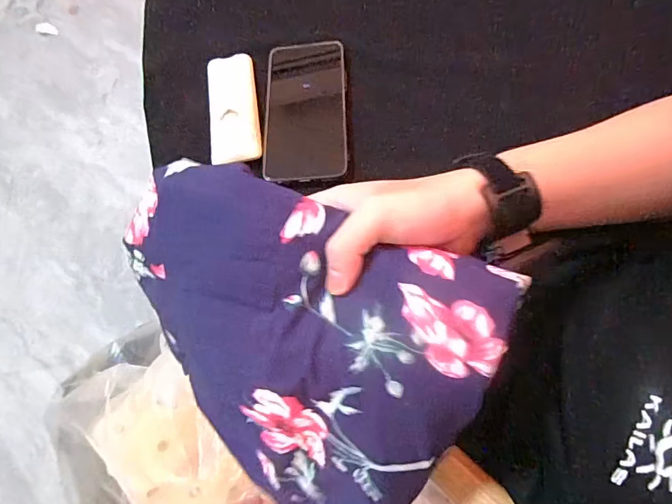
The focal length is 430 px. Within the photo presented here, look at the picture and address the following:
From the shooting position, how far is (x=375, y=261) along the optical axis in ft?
0.844

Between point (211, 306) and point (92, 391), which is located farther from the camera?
point (92, 391)

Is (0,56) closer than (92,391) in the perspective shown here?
No

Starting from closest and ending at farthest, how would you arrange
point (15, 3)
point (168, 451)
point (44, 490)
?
point (168, 451), point (44, 490), point (15, 3)

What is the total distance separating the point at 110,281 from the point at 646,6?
50.09 inches

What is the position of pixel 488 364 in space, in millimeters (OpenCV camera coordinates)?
(87, 63, 243)

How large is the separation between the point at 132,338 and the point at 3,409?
0.535 metres

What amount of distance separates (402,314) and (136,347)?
711mm

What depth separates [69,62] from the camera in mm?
1471

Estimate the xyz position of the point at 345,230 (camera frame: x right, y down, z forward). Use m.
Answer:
(0.006, -0.013, 0.255)

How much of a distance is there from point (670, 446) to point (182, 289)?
0.288 m

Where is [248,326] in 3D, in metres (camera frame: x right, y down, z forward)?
(-0.056, 0.048, 0.276)

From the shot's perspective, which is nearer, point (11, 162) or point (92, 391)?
point (92, 391)

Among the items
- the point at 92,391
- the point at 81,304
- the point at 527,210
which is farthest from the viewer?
the point at 81,304

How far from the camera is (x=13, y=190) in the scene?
4.486 ft

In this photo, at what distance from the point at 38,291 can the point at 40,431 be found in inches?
15.33

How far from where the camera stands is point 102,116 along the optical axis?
1.453 meters

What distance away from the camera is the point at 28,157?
1398 mm

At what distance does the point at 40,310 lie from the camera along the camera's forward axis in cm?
118.6

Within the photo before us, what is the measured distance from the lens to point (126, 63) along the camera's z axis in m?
1.493

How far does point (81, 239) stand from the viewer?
49.61 inches

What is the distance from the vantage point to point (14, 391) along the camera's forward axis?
1083 mm

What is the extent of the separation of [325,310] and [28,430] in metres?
1.142
